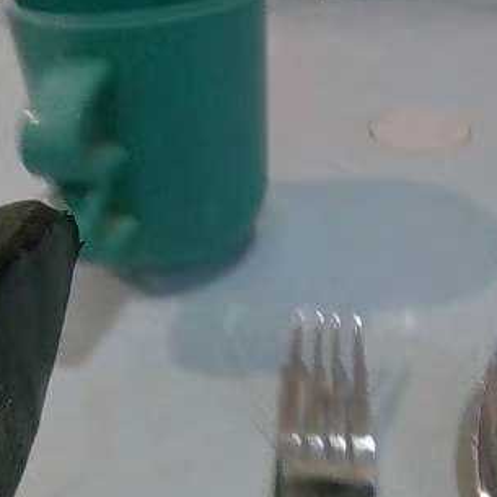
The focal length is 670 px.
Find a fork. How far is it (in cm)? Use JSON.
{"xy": [326, 468], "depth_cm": 15.0}
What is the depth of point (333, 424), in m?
0.160
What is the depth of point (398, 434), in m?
0.159
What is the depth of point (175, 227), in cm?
19.4
